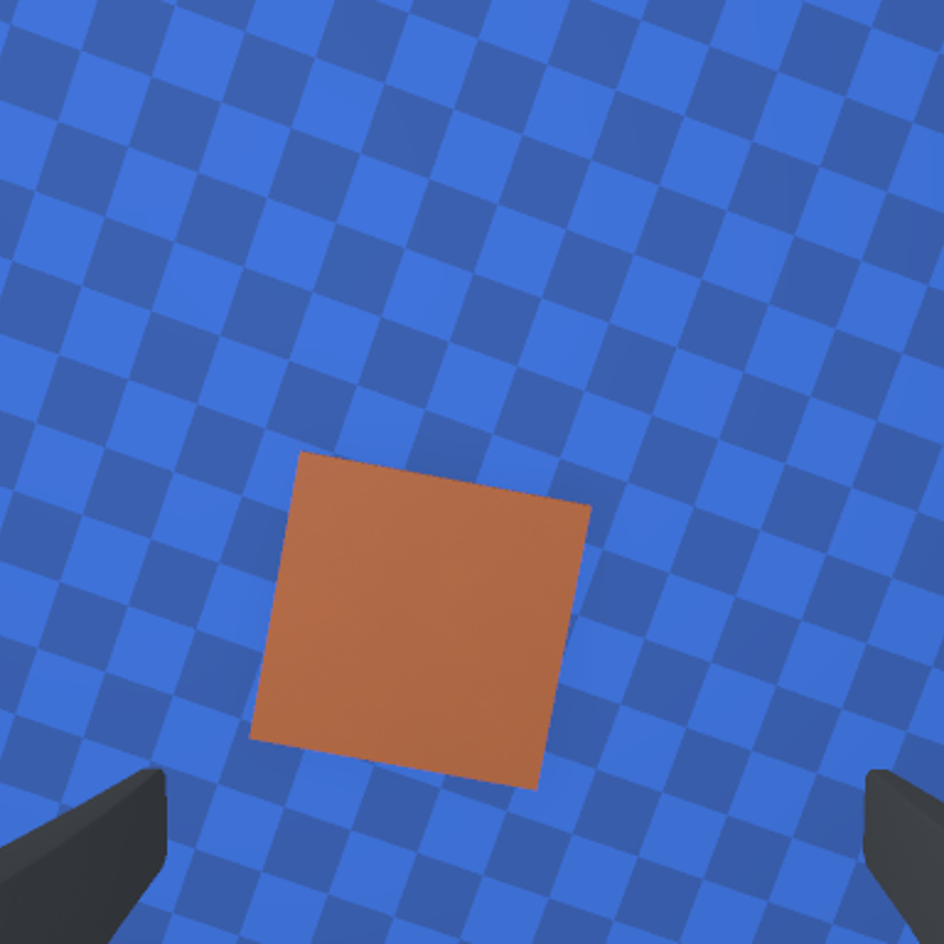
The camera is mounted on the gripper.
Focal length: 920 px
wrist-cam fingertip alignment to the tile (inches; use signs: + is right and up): [-0.9, +0.4]
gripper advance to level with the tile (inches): 3.1
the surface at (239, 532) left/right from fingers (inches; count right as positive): -2.4
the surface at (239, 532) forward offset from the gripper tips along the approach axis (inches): 3.2
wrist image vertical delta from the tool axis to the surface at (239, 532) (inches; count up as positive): +1.1
